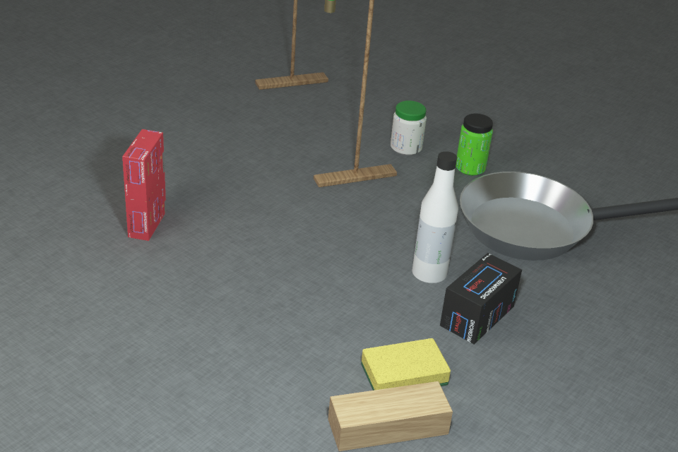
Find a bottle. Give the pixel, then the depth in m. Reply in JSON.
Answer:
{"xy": [437, 223], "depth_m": 1.596}

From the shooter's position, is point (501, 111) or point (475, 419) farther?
point (501, 111)

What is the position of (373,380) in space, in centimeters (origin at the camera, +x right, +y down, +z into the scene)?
(5.1, 22.4, 144.2)

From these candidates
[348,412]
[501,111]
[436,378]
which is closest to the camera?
[348,412]

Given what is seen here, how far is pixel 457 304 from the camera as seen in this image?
1.534 m

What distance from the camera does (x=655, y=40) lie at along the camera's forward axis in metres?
2.526

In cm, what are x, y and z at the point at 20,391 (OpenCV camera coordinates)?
(-45.0, 23.4, 140.5)

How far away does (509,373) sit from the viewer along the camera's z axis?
1504 millimetres

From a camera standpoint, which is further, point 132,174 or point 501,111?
point 501,111

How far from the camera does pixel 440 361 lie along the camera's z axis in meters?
1.471

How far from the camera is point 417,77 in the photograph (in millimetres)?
2271

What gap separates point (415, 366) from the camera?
4.782ft

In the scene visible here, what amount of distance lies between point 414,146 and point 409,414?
0.750m

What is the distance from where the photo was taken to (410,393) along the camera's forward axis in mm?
1388

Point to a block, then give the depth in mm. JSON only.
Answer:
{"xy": [389, 415], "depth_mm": 1352}

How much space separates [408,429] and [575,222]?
632 millimetres

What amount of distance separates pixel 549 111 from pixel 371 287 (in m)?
0.762

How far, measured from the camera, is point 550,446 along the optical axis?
4.560ft

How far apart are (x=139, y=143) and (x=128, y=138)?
336 millimetres
